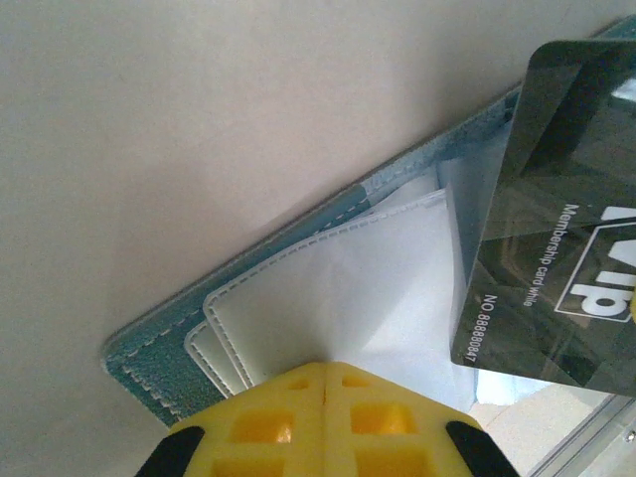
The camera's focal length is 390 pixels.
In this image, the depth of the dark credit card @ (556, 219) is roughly 8 cm.
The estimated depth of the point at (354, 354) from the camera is 9 cm.
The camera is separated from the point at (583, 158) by 7 cm.
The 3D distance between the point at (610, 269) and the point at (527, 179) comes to 3 cm.
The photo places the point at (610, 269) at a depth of 8 cm.
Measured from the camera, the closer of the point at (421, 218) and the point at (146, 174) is the point at (146, 174).
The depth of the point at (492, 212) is 8 cm.
